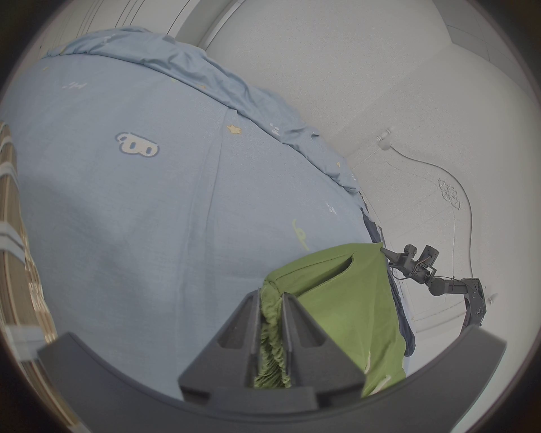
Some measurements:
What is the distance between the camera and point <308, 193>? Roughly is fine. Tell me briefly.
About 32 centimetres.
What is the distance between the camera and point <247, 181>? Roughly is fine. Tell me briefly.
About 20 centimetres.
What is the distance between the camera and point <212, 196>? Roughly is fine. Tell me briefly.
About 15 centimetres.
What is the distance between the camera and point <285, 231>? Roughly is fine. Tell me briefly.
About 20 centimetres.
What is the distance between the camera and point <188, 190>? Roughly is fine. Tell me briefly.
About 13 centimetres.
What is the distance between the camera and point <225, 220>? Roughly is fine. Tell me briefly.
About 14 centimetres.
